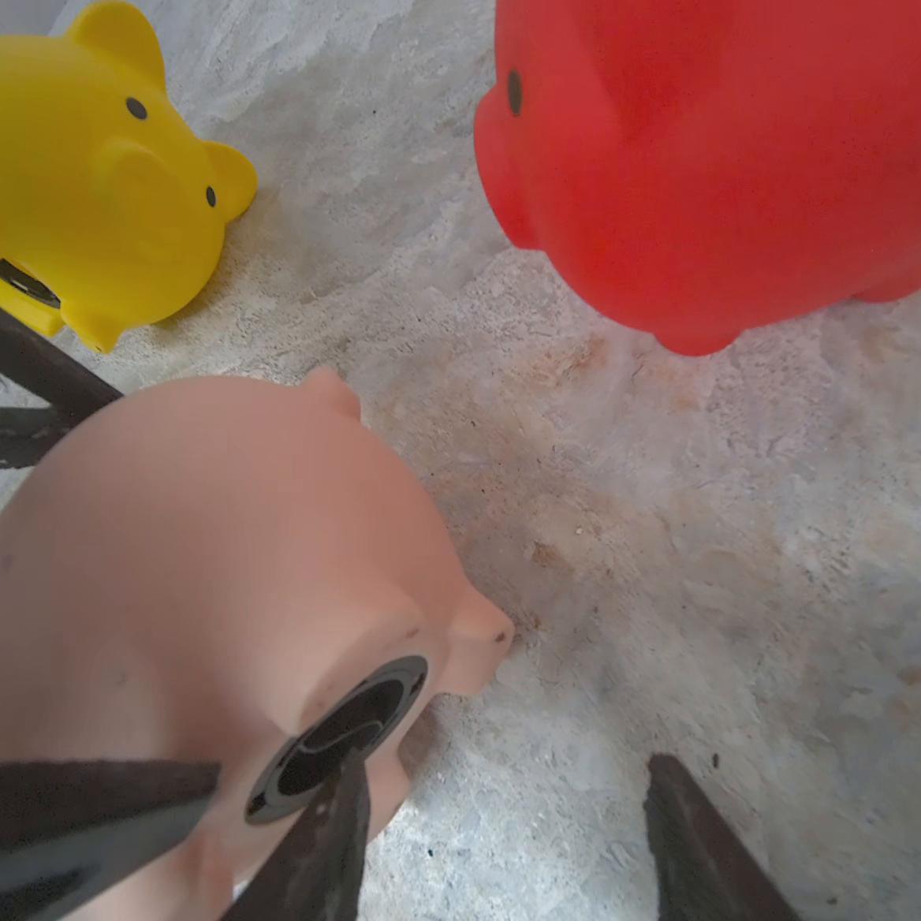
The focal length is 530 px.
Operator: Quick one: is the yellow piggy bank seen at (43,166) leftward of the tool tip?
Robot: Yes
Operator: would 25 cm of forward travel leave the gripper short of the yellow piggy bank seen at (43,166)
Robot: No
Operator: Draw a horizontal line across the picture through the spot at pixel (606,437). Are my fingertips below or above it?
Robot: Below
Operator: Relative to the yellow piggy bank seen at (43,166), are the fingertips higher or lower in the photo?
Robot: Lower
